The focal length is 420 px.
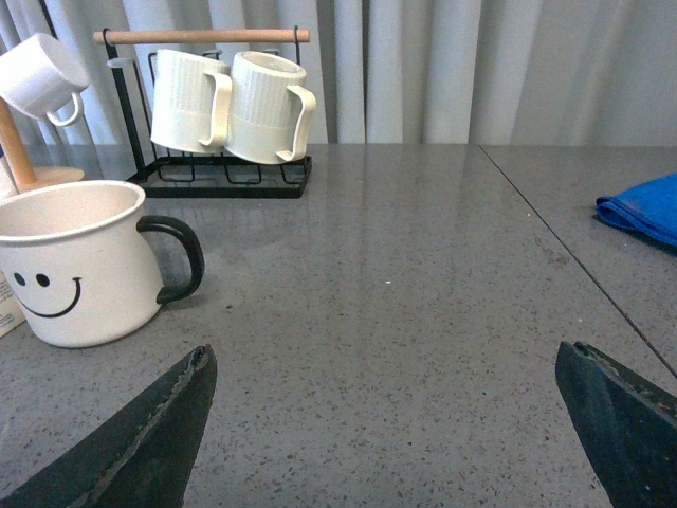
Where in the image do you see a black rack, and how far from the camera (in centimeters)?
[223,175], 57.8 centimeters

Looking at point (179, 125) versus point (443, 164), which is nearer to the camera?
point (179, 125)

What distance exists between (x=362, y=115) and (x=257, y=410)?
0.589 m

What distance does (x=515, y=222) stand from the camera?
446 millimetres

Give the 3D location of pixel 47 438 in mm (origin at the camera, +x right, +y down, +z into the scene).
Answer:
(-156, 96, 223)

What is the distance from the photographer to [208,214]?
473mm

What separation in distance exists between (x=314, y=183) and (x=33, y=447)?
412mm

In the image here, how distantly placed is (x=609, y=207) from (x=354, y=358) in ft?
1.109

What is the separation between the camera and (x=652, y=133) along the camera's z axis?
710 mm

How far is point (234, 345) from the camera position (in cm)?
28.4

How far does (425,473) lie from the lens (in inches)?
8.04

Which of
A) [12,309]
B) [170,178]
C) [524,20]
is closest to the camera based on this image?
[12,309]

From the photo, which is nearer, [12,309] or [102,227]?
[102,227]

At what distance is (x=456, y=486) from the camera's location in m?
0.198

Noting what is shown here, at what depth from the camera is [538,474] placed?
7.96 inches

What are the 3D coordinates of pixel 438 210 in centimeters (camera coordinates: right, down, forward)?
(11.3, -5.6, 47.9)

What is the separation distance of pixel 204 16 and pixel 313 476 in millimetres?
687

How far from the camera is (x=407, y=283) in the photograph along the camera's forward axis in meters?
0.348
